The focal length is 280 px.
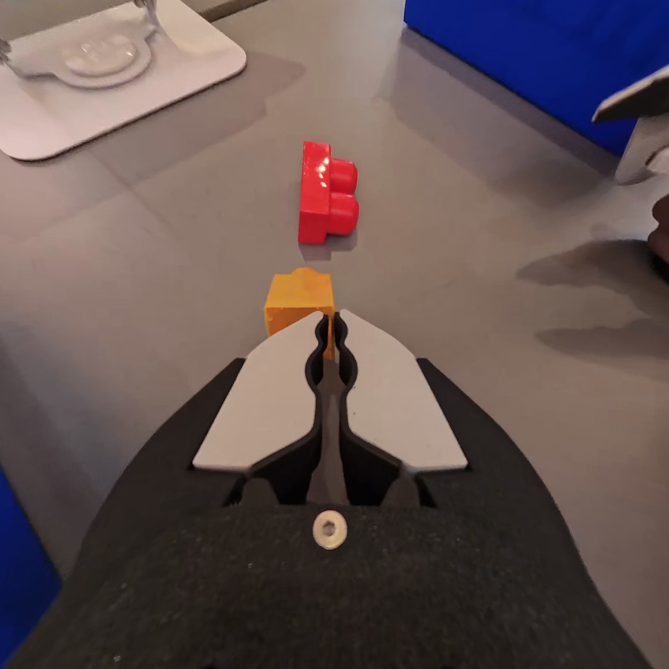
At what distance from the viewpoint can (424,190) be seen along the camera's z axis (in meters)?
0.22

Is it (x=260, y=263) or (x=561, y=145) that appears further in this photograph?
(x=561, y=145)

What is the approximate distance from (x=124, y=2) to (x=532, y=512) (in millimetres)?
543

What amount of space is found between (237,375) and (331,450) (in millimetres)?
89

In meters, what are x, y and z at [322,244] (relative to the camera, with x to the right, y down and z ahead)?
(-0.009, -0.065, 0.203)

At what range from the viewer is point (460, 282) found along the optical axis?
19.5 cm

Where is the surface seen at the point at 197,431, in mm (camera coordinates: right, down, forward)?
(-34, 24, 70)

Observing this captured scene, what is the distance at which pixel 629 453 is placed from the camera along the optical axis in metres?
0.16

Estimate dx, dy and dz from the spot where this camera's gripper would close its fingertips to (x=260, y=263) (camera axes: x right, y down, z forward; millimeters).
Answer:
(-50, -40, 53)

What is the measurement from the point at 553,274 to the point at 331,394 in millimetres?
179

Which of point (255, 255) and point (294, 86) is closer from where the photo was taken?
point (255, 255)

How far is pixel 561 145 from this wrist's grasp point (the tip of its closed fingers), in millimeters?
274

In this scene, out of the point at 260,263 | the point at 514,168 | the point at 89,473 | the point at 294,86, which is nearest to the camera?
the point at 89,473

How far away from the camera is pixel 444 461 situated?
6.4cm

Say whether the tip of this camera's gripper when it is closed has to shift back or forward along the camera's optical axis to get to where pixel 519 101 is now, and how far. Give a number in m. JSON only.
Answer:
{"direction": "forward", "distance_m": 0.124}

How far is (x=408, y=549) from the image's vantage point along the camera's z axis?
0.153 feet

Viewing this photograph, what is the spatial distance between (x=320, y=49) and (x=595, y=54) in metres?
0.24

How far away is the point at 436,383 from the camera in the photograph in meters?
0.09

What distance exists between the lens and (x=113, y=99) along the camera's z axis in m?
0.25

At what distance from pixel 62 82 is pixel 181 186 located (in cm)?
17.1

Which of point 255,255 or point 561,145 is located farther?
point 561,145

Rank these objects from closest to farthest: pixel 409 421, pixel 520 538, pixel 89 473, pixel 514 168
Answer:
pixel 520 538 → pixel 409 421 → pixel 89 473 → pixel 514 168

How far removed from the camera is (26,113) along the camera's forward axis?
0.775 feet

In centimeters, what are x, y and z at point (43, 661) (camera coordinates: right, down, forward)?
(-4.0, 4.5, 3.9)

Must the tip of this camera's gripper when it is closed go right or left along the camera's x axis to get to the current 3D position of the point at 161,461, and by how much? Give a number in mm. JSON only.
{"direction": "left", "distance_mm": 38}

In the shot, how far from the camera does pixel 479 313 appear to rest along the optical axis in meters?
0.19

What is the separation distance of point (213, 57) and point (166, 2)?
0.12 m
